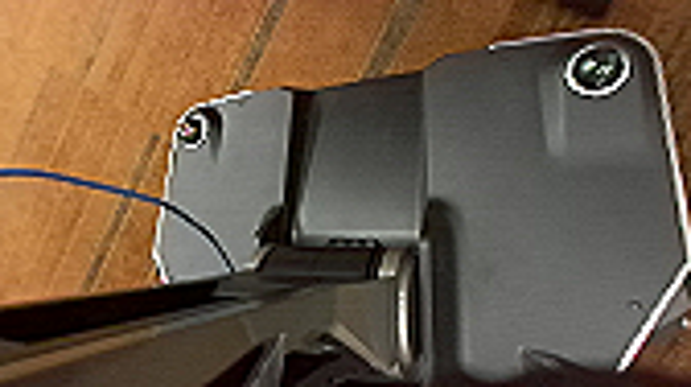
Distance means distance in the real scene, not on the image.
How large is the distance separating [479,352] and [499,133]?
222 millimetres

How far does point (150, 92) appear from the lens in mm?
1061

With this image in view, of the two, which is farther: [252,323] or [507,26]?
[507,26]

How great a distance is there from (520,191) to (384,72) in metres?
0.476

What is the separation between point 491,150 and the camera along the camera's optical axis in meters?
0.396

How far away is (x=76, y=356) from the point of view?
134mm

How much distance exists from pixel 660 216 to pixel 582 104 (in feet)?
0.407

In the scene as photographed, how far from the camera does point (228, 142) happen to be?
0.556 meters

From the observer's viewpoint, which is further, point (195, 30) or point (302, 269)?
point (195, 30)

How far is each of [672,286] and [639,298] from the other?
27mm

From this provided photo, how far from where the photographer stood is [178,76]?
1.011 metres

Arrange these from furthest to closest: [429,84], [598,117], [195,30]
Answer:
[195,30] > [429,84] > [598,117]

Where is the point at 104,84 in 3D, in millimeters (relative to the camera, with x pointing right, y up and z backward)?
(-728, 331, -1127)

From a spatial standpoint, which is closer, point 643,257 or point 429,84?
point 643,257

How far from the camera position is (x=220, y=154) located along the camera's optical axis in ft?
1.827

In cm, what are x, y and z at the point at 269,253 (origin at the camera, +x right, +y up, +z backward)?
(-7.4, -5.9, -36.5)

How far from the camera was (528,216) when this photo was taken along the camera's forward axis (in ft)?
1.224

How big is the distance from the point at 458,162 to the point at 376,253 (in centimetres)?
14.3

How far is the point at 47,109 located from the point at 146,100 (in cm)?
46.1

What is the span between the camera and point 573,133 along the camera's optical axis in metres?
0.371

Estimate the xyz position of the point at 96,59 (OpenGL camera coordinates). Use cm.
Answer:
(-76.3, 41.1, -114.1)

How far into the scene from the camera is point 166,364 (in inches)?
6.12

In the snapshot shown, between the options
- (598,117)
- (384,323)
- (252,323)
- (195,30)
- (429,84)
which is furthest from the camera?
(195,30)
